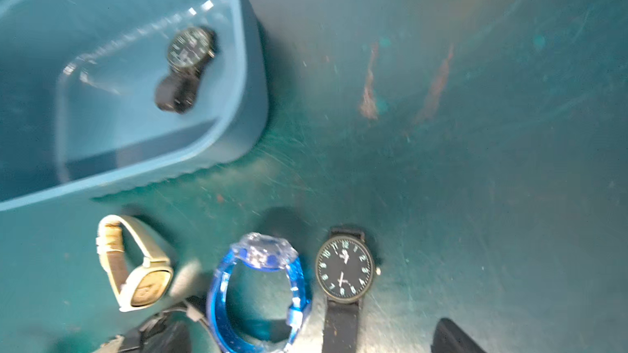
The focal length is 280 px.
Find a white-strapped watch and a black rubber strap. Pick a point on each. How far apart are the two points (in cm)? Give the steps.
White-strapped watch: pixel (139, 286), depth ≈ 20.4 cm
Black rubber strap: pixel (341, 322), depth ≈ 18.5 cm
Difference in the image plane ≈ 14.8 cm
Depth difference = 20.4 − 18.5 = 1.9 cm
Distance = √(difference in the image plane² + depth difference²) = √(14.8² + 1.9²) = 14.9 cm
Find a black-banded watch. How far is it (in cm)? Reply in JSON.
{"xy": [347, 271], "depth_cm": 18.6}
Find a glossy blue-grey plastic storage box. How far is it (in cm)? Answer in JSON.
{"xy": [65, 126], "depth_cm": 27.6}
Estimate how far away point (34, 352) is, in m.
0.25
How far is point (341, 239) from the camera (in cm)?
19.1
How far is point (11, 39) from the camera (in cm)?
24.1
